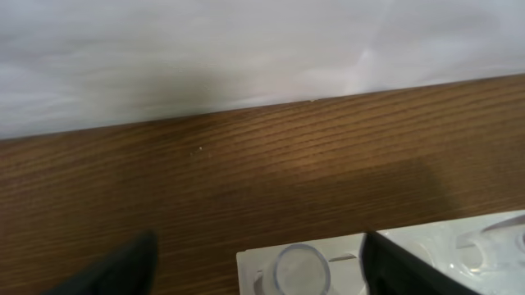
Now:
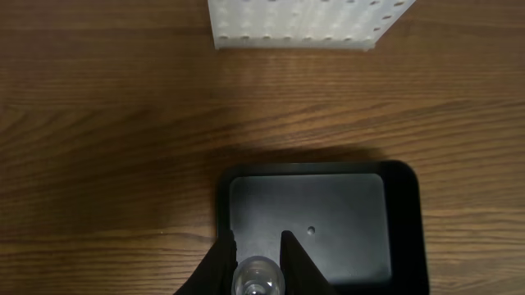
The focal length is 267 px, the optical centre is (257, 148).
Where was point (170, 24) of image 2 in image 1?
out of view
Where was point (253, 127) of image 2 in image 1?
out of view
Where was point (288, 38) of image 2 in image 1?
out of view
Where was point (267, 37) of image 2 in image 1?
out of view
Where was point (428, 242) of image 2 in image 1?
out of view
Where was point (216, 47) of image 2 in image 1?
out of view
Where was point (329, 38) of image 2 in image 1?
out of view
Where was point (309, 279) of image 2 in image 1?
on the gripper
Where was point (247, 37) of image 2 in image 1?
out of view
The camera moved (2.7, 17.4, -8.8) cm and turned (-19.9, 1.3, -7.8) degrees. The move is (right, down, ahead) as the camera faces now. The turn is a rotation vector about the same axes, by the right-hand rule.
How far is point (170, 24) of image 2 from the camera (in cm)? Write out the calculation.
Match in image 1: out of view, so can't triangulate
Depth by eye ≈ 29.4 cm
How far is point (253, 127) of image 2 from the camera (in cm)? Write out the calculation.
Match in image 1: out of view, so can't triangulate
Depth by eye ≈ 28.4 cm
